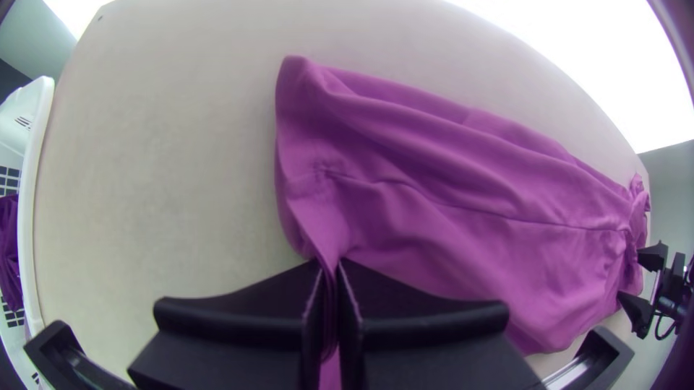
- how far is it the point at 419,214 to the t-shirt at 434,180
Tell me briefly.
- About 0.8 in.
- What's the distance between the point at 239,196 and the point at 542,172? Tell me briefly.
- 7.0 in or so.
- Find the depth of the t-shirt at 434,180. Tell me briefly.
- About 4.5 in.
